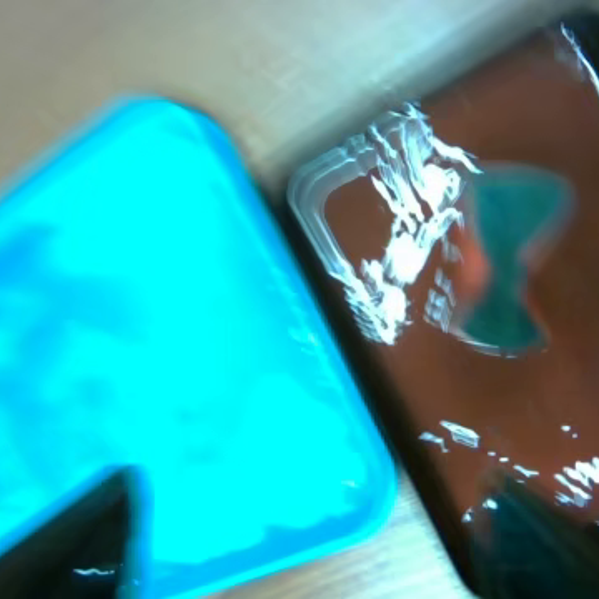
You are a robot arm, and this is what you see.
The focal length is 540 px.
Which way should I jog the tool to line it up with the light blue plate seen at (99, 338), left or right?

left

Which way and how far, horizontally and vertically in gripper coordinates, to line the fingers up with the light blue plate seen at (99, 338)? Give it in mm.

152 left, 114 down

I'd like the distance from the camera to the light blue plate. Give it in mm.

383

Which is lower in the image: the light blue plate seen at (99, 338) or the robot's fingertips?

the robot's fingertips

